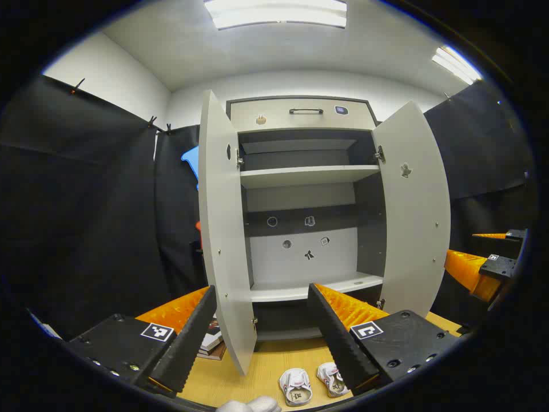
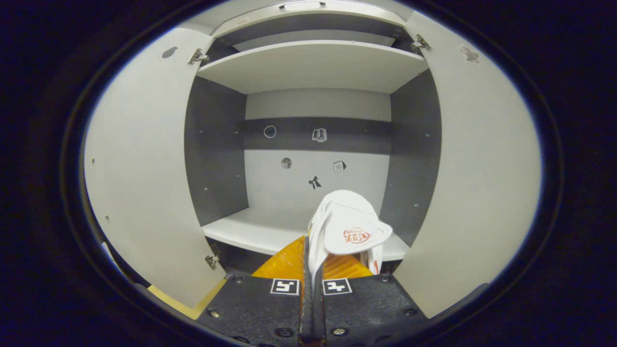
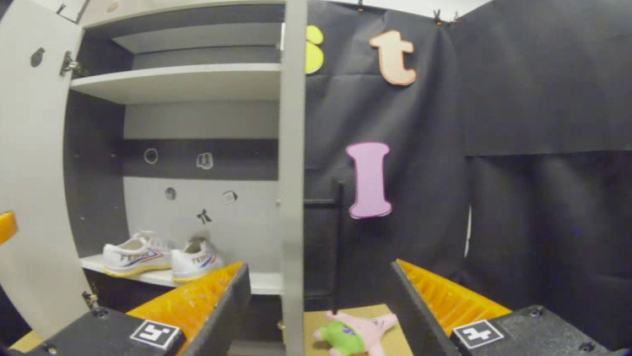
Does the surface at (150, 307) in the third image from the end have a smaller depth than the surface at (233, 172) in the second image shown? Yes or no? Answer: no
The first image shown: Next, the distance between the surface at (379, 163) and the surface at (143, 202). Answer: 42.8 inches
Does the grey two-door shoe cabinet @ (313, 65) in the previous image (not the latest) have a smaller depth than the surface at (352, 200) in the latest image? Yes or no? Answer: yes
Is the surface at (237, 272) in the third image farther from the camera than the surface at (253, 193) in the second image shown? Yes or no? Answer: no
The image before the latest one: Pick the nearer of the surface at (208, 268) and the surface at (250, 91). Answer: the surface at (208, 268)
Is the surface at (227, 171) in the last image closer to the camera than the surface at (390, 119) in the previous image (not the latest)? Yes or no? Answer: no
